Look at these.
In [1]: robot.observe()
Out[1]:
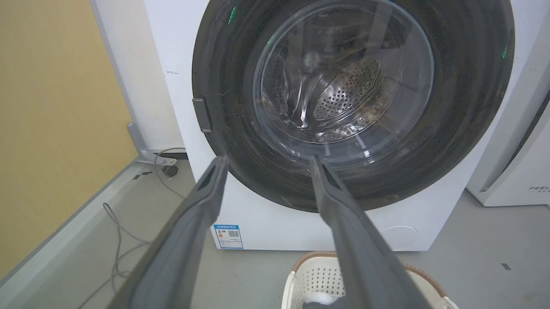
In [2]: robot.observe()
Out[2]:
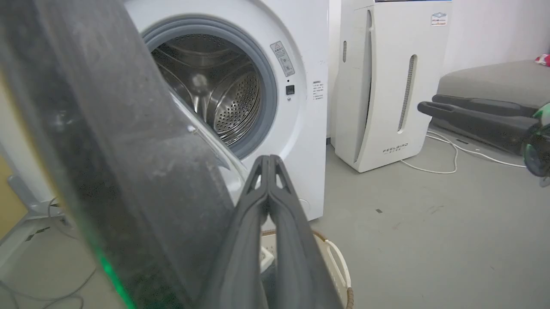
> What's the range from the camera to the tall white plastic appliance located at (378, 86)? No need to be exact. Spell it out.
seven hundred sixty-seven millimetres
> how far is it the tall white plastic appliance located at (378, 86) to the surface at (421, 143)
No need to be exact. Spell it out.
four hundred fifty-seven millimetres
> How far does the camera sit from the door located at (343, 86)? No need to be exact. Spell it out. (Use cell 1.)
three hundred ninety-six millimetres
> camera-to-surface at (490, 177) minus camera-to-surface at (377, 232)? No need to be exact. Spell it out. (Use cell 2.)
one hundred sixty-eight millimetres
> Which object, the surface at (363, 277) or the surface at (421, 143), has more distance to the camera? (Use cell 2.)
the surface at (421, 143)
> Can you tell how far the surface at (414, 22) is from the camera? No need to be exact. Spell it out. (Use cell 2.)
seven hundred eight millimetres
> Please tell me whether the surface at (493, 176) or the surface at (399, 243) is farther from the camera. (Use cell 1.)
the surface at (493, 176)
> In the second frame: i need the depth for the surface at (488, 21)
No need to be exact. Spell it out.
one thousand one hundred seventy-four millimetres
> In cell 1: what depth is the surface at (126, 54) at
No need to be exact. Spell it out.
eight hundred fifty-one millimetres
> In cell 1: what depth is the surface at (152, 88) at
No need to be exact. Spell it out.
nine hundred twenty-five millimetres
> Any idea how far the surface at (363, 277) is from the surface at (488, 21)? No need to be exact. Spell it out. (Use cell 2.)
one thousand six hundred eighty-one millimetres
